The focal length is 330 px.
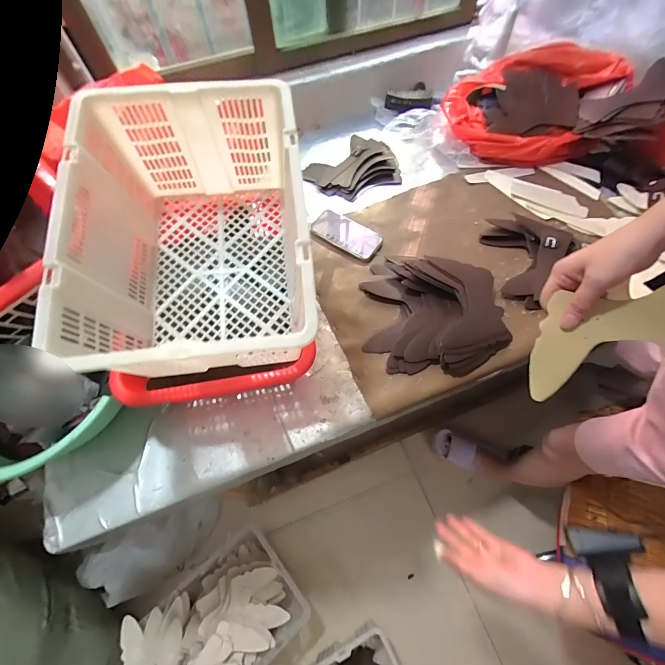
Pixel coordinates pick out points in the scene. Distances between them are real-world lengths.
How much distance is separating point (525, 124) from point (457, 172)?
0.19m

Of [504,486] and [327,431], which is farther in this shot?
[504,486]

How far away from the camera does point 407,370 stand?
1.958ft

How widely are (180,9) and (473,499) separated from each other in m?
1.61

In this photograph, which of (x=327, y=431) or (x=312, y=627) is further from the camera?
(x=312, y=627)

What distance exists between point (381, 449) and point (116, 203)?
1.08m

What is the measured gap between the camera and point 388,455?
1230 mm

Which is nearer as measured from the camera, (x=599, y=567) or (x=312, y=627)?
(x=599, y=567)

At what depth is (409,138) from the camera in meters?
0.85

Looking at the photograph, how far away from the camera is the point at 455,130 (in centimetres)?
82.4

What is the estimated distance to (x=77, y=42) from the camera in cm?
72.0

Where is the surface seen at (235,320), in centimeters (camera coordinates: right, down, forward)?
(-15.8, -2.0, 54.1)

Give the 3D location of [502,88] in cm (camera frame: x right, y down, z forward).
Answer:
(41.4, -59.3, 81.0)

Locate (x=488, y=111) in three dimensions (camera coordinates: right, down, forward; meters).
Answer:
(0.380, -0.537, 0.810)

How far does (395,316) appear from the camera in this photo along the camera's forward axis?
65.2 centimetres

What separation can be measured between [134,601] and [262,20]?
61.58 inches

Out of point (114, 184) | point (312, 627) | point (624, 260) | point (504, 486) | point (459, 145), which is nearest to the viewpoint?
point (624, 260)

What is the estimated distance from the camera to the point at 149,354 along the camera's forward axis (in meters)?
0.34

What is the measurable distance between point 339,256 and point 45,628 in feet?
3.58

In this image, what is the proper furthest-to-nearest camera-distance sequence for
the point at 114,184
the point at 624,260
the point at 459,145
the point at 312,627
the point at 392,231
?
the point at 312,627
the point at 459,145
the point at 392,231
the point at 114,184
the point at 624,260

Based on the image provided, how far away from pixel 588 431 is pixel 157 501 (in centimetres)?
79.7

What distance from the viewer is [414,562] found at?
3.606ft

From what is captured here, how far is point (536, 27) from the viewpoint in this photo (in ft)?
2.78
